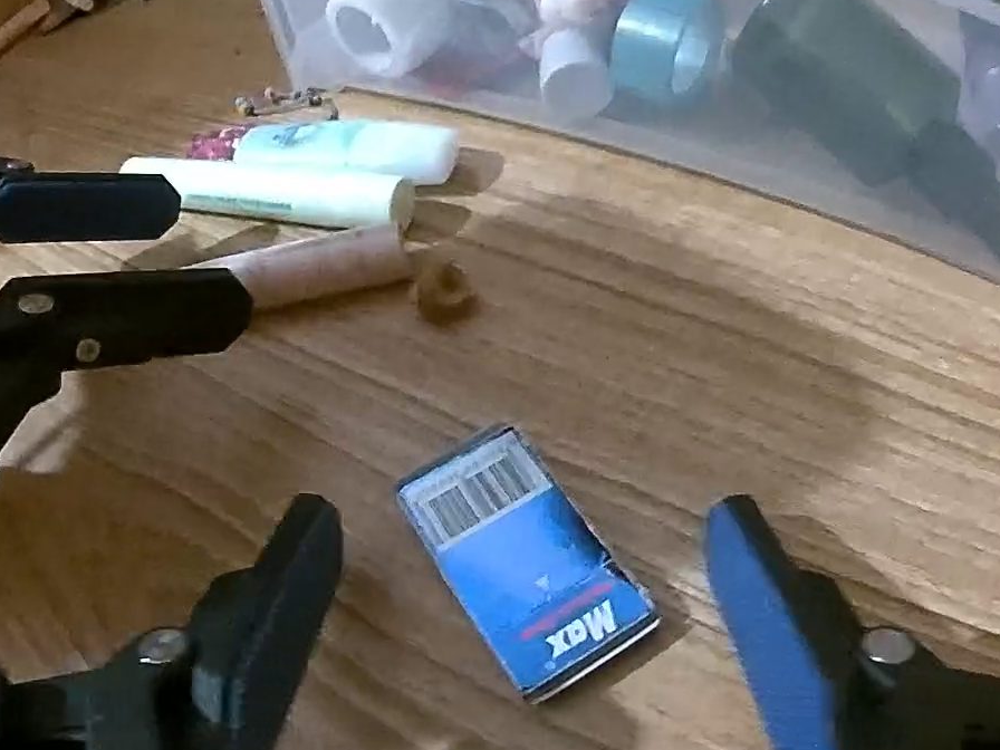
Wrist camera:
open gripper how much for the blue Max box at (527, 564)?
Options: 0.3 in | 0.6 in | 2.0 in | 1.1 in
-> 1.1 in
